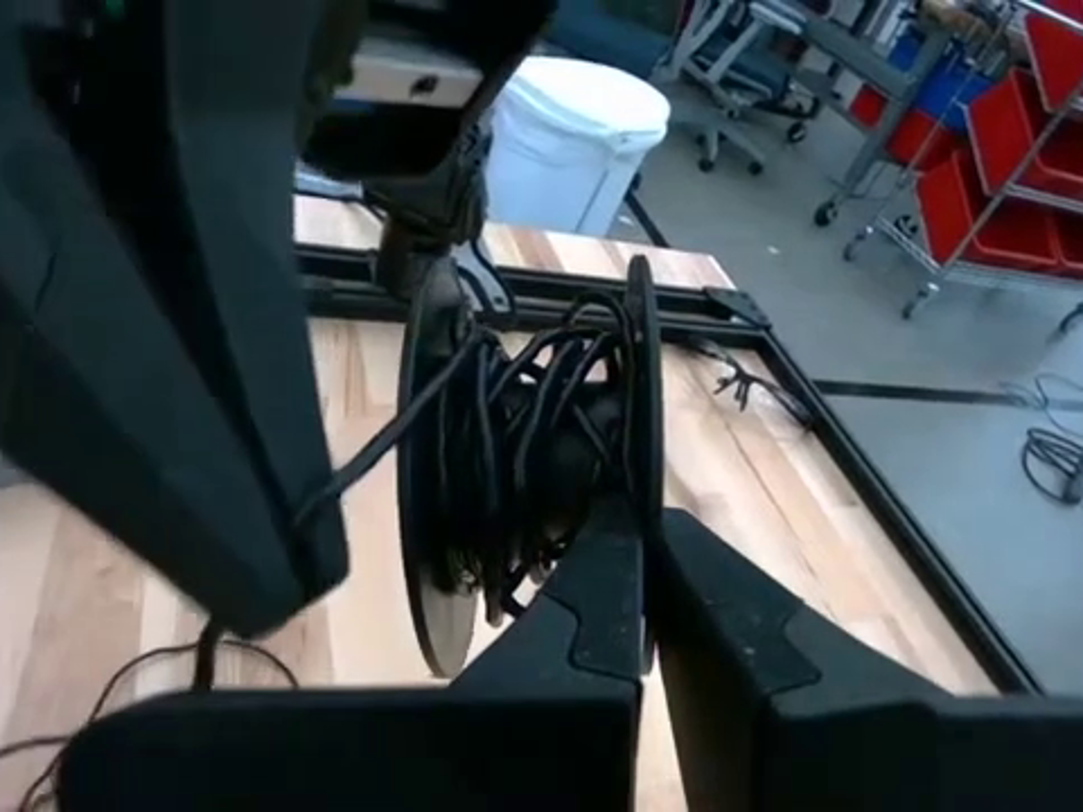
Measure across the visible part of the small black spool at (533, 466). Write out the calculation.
Actual size ≈ 4.1 cm
Opposite edges: (398, 473), (661, 461)
Size in pixels = √((661 - 398)² + (473 - 461)²) = 263 px
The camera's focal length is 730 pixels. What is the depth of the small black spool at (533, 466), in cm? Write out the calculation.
Depth = focal length × actual size / size in pixels = 730 × 4.1 / 263 = 11.4 cm
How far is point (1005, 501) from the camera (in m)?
2.23
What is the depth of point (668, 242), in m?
2.76
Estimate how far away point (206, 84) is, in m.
0.08
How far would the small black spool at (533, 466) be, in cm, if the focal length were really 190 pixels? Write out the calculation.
Depth = focal length × actual size / size in pixels = 190 × 4.1 / 263 = 3.0 cm
